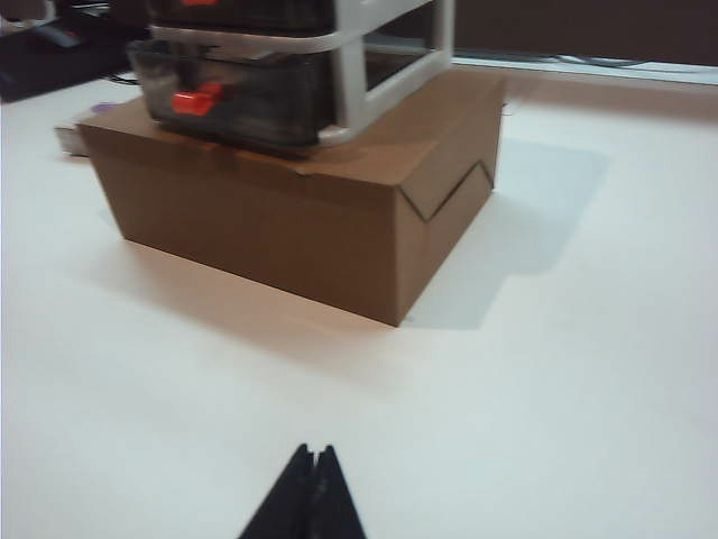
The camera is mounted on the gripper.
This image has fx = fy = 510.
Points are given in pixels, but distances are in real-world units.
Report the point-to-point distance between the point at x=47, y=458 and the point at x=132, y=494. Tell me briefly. Roughly 5 cm.
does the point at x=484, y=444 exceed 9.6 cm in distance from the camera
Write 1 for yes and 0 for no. 1
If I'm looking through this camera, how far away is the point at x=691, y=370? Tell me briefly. Roughly 26 cm from the viewpoint.
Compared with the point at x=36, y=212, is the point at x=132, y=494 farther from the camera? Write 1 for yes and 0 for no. 0
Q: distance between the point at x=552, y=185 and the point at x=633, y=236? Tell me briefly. ~8 cm
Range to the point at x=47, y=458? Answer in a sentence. It's about 24 cm away.
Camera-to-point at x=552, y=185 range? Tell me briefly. 41 cm from the camera.
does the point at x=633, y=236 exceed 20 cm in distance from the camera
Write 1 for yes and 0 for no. 1
